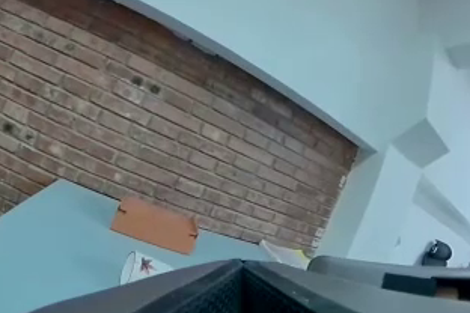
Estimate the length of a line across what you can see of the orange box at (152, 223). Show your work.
Physical size ≈ 22.7 cm
Endpoints: (117, 211), (194, 238)
Size in pixels = sqrt((194 - 117)^2 + (238 - 211)^2) = 82 px
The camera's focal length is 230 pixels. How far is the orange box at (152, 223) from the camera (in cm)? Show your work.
Distance = focal length * physical size / size in pixels = 230 * 22.7 / 82 = 63.7 cm
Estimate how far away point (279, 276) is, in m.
0.094
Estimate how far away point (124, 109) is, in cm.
76.3
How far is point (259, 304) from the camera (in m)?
0.095
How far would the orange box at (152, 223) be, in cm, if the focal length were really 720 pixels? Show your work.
Distance = focal length * physical size / size in pixels = 720 * 22.7 / 82 = 199.3 cm
